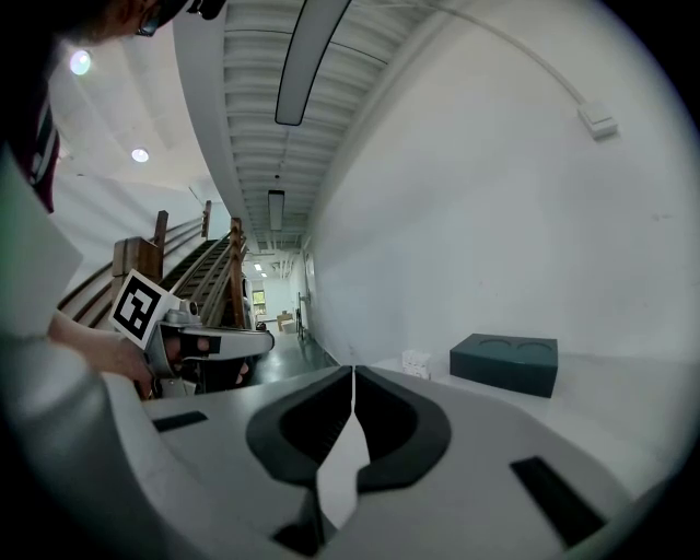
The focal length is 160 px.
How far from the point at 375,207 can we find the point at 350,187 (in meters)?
0.436

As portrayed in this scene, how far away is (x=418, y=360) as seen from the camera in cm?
33.9

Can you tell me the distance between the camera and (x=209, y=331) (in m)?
0.139

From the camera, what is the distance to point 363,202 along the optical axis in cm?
109.7

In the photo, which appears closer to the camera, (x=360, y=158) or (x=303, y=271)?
(x=360, y=158)

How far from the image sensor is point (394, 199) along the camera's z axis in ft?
2.697

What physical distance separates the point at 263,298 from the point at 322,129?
11.283 ft

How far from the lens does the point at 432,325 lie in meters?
0.681

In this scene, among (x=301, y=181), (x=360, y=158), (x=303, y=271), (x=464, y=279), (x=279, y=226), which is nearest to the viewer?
(x=464, y=279)

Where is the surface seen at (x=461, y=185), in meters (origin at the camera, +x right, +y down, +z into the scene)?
(0.397, -0.352, 0.489)

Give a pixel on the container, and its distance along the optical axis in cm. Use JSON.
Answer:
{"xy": [417, 362], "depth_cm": 33.9}

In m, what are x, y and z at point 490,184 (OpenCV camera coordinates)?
(0.445, -0.314, 0.392)

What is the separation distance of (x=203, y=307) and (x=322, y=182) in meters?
1.888

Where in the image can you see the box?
(504, 362)

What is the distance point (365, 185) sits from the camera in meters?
1.045

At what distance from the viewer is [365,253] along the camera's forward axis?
1145 mm

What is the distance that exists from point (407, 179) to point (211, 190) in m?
4.185

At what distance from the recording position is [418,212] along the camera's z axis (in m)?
0.692

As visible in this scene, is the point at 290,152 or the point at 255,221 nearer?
the point at 290,152
